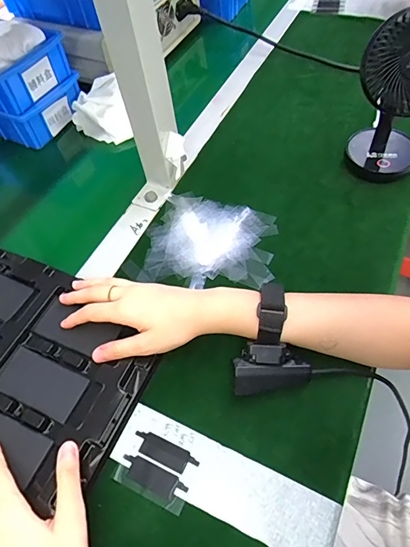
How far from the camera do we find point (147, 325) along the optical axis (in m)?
0.369

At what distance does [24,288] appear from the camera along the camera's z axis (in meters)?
0.442

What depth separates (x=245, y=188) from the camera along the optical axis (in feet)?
1.724

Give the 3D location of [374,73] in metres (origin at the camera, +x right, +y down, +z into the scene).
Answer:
(0.223, -0.262, 0.496)

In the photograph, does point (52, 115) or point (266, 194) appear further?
point (52, 115)

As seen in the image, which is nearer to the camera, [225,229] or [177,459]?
[177,459]

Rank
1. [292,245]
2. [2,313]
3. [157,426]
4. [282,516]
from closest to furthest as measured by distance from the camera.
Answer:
[282,516]
[157,426]
[2,313]
[292,245]

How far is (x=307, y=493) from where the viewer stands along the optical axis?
1.088 feet

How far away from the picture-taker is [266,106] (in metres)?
0.630

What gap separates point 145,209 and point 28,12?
0.427m

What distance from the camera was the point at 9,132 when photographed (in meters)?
0.616

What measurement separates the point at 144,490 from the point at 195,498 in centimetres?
4.5

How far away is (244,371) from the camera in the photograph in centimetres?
35.2

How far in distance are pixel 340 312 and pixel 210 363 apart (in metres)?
0.136

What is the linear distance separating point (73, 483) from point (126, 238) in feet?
0.928

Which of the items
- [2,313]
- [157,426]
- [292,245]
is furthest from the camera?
[292,245]

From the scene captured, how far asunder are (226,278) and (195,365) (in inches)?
4.23

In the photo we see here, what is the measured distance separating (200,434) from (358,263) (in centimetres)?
26.4

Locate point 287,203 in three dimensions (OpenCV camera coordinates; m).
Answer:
(0.109, -0.092, 0.506)

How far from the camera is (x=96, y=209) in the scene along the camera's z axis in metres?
0.748

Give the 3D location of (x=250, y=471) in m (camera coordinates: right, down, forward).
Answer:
(0.040, 0.171, 0.344)

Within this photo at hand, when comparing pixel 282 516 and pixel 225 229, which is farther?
pixel 225 229

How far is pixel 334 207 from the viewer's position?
502 millimetres
